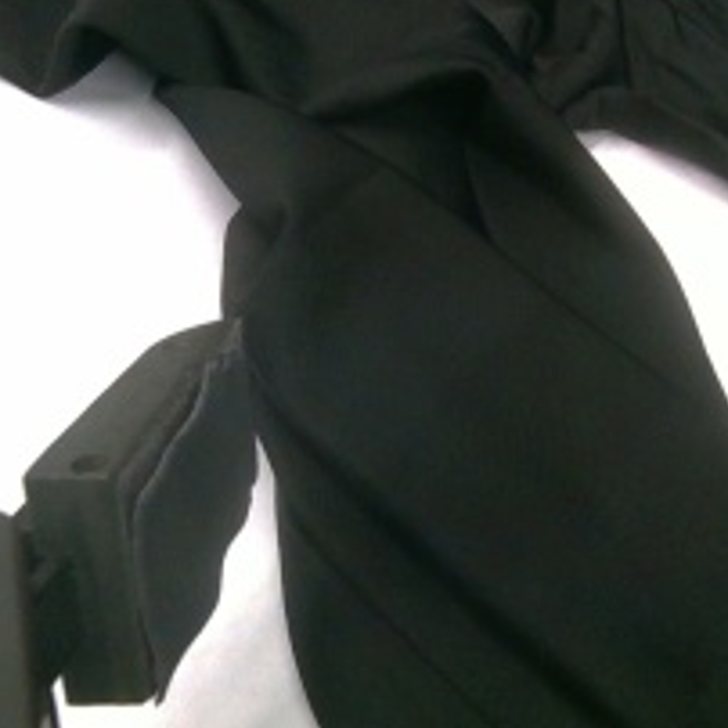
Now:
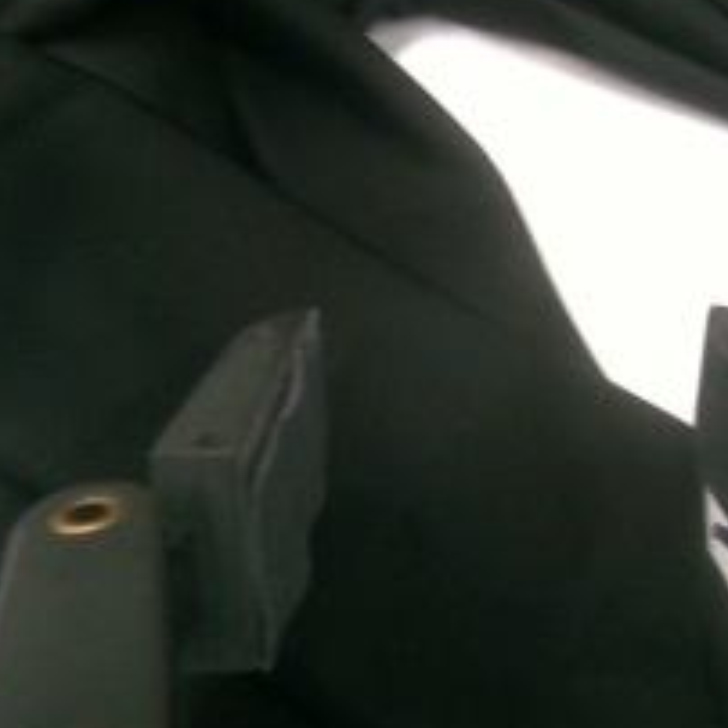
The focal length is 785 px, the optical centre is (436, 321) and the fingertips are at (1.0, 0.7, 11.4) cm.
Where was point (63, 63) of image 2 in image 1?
[358, 146]
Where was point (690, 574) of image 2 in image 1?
out of view
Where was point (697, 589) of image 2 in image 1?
out of view
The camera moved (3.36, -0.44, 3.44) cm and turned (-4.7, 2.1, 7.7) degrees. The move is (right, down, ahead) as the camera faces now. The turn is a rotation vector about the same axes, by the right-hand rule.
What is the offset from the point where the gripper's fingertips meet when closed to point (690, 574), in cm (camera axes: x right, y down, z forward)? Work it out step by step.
In image 1: out of view, so can't triangulate
Estimated depth ≈ 9.9 cm
Right of the camera = (x - centre x) × depth / focal length = (690 - 436) × 9.9 / 785 = 3.2 cm
Down from the camera = (y - centre y) × depth / focal length = (574 - 321) × 9.9 / 785 = 3.2 cm
From the fingertips = (right, down, depth) - fingertips = (3.2, 3.2, 9.9) - (1.0, 0.7, 11.4) = (2.2, 2.5, -1.5) cm
Between the fingers? no
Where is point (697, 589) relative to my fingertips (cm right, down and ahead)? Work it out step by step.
In image 1: out of view, so can't triangulate
Estimated depth ≈ 9.9 cm
Right of the camera = (x - centre x) × depth / focal length = (697 - 436) × 9.9 / 785 = 3.3 cm
Down from the camera = (y - centre y) × depth / focal length = (589 - 321) × 9.9 / 785 = 3.4 cm
From the fingertips = (right, down, depth) - fingertips = (3.3, 3.4, 9.9) - (1.0, 0.7, 11.4) = (2.3, 2.7, -1.5) cm
Between the fingers? no
